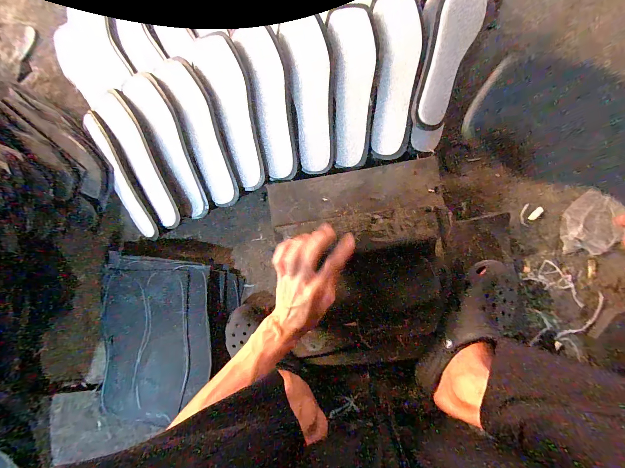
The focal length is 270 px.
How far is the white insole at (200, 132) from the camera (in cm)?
47.7
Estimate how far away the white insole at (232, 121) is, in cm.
47.0
